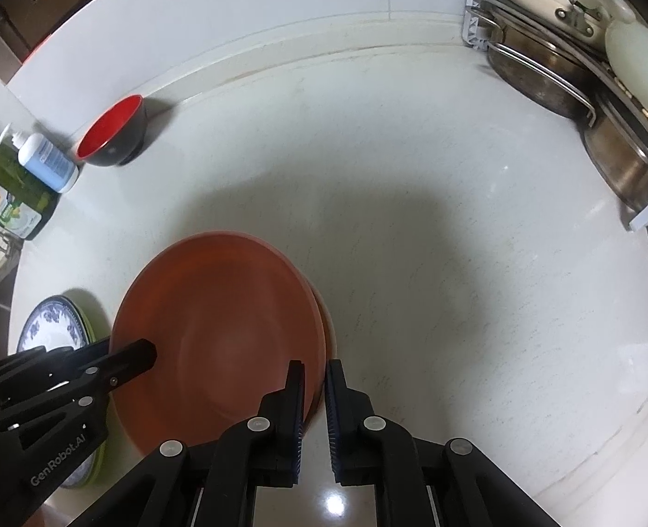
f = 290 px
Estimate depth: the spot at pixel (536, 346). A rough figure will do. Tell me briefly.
I'd say 161 mm.

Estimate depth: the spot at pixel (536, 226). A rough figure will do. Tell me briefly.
I'd say 197 mm.

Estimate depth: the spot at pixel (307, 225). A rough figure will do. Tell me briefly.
I'd say 221 mm.

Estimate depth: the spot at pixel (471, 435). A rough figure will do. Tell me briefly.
I'd say 145 mm.

